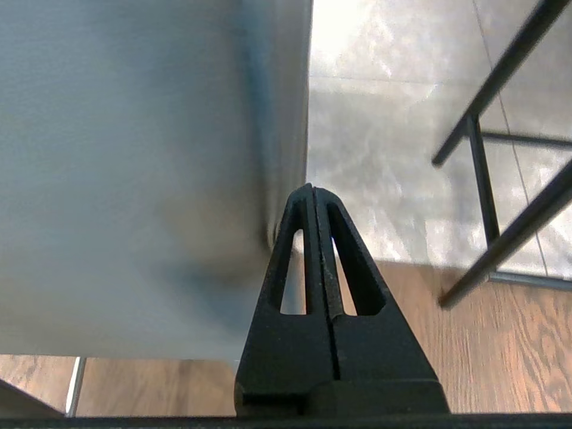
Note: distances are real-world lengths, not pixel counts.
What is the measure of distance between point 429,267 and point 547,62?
0.855 meters

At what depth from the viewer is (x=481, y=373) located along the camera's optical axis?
0.723 m

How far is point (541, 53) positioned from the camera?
1.224 m

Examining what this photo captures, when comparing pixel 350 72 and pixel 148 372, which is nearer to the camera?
pixel 148 372

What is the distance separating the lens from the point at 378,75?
118.3cm

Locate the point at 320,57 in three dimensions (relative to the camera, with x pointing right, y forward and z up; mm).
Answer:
(110, 1231, 500)

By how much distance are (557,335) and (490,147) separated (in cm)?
49.1

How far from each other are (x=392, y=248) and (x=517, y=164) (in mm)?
422

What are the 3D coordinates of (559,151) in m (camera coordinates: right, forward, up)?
(0.713, 1.008, 0.164)

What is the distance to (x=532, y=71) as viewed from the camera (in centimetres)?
118.3

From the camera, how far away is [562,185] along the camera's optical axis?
502 mm

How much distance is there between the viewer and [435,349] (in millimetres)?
748

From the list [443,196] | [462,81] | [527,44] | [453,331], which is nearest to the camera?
[527,44]

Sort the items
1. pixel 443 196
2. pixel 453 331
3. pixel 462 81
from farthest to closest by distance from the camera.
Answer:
pixel 462 81
pixel 443 196
pixel 453 331

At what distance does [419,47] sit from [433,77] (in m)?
0.149

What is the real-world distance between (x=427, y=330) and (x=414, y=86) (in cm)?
72.8

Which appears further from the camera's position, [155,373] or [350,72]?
[350,72]

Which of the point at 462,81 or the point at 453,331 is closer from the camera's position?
the point at 453,331

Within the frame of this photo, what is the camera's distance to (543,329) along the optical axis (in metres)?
0.763

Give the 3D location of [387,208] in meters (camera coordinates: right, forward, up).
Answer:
(0.242, 0.924, 0.015)

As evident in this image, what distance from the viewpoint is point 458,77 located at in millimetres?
1167

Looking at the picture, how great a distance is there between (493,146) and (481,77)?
28.4 cm

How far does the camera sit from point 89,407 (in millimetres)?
705
